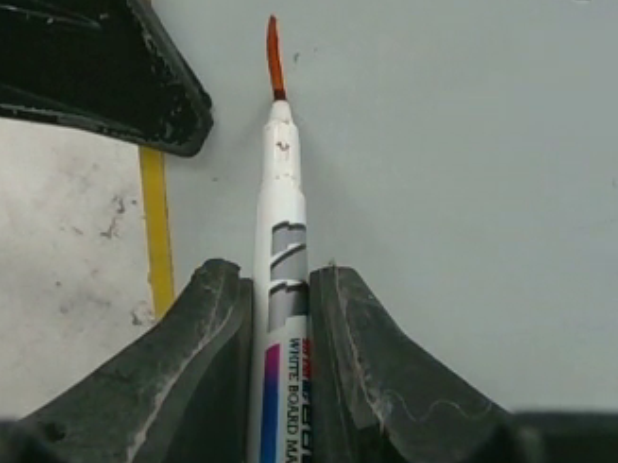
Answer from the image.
The spot at pixel x=67, y=53 sits 17.0cm from the camera.
Of the spot at pixel x=301, y=397 and the spot at pixel x=12, y=256, the camera is farther from the spot at pixel x=12, y=256.
Measured from the camera, the spot at pixel x=271, y=174 is 16.4cm away.
The distance of the spot at pixel x=67, y=53 from the spot at pixel x=12, y=256 is about 19.8cm.
